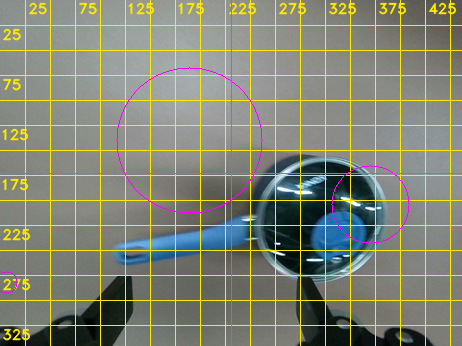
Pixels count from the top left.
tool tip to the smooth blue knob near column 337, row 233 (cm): 21
